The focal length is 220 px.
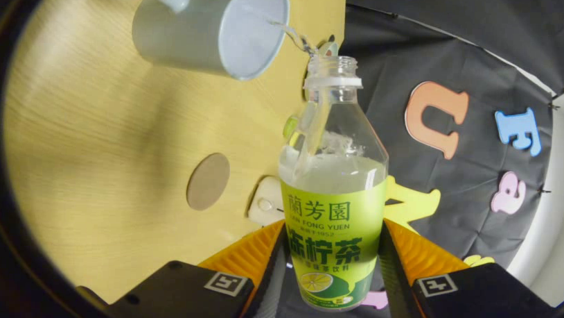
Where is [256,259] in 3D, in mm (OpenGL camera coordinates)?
(-18, -63, -111)

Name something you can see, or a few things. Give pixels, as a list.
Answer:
- wooden table [95, 157]
- round brown coaster [208, 181]
- pale mug [213, 25]
- clear bottle [334, 185]

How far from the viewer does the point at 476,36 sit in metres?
0.54

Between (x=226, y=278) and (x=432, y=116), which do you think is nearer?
(x=226, y=278)

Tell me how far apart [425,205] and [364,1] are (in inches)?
40.19

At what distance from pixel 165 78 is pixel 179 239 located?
32.4cm

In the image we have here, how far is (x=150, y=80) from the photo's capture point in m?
0.20

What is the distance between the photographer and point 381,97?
0.73 meters

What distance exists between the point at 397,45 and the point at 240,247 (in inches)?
37.04

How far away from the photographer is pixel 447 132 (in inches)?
27.31

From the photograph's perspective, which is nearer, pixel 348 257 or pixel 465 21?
pixel 348 257

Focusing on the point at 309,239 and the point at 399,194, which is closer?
the point at 309,239

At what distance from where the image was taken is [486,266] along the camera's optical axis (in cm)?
5.8

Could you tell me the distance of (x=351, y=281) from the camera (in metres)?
0.12

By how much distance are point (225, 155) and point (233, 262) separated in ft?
1.14

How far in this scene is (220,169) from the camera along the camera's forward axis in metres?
0.44

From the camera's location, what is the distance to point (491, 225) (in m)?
0.66

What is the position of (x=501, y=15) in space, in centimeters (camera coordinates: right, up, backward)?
(83.1, 64.8, -35.0)
